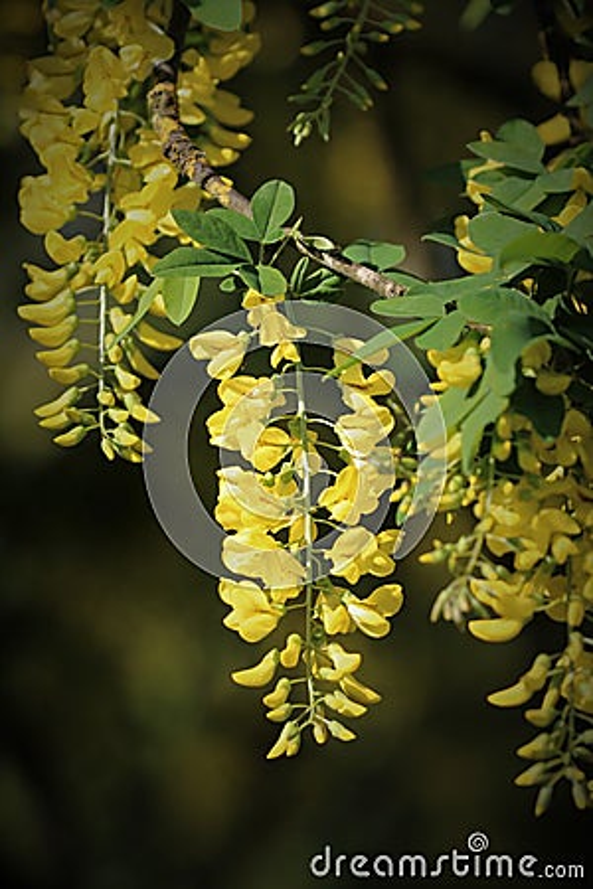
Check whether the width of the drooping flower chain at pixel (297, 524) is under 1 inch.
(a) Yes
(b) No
(b)
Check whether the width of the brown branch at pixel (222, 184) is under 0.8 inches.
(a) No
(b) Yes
(b)
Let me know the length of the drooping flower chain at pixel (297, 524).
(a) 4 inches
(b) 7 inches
(b)
